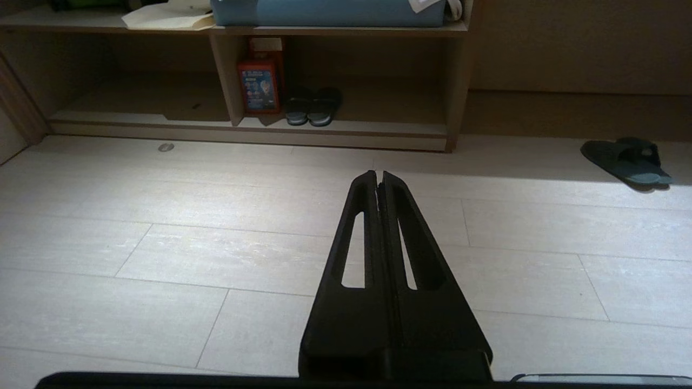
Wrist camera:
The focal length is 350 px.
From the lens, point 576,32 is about 145.5 cm away.
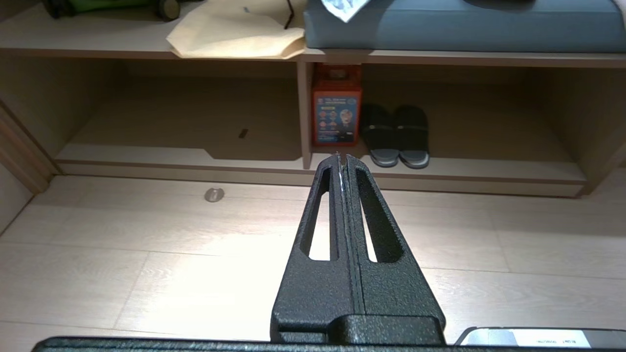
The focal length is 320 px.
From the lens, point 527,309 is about 73.0 cm away.
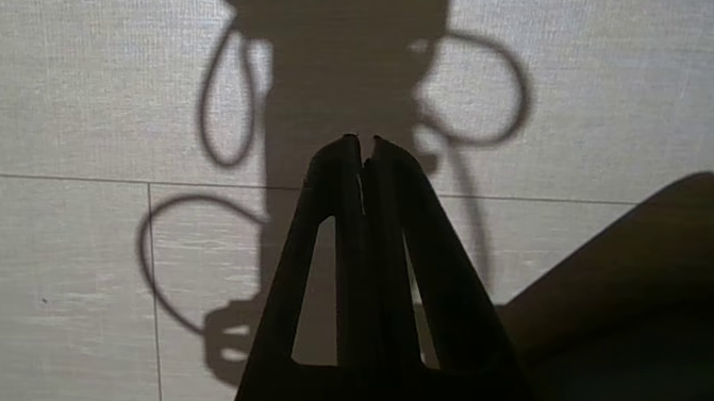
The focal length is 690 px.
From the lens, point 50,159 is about 44.8 cm away.
